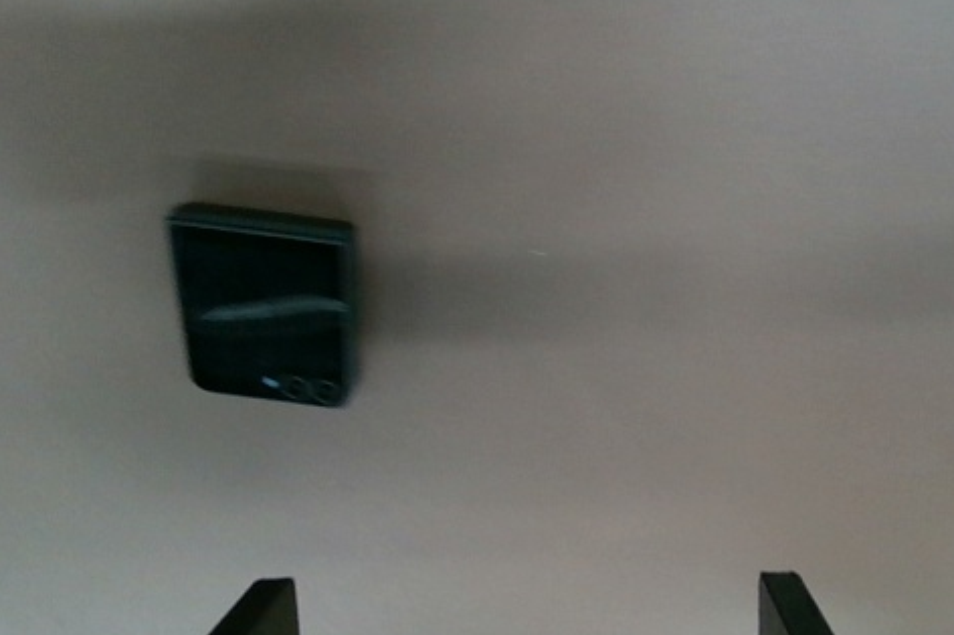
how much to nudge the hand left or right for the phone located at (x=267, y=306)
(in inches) 4.5 in left
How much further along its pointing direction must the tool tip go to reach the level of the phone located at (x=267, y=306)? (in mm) ~157 mm
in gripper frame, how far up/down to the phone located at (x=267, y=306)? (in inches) 1.6 in up
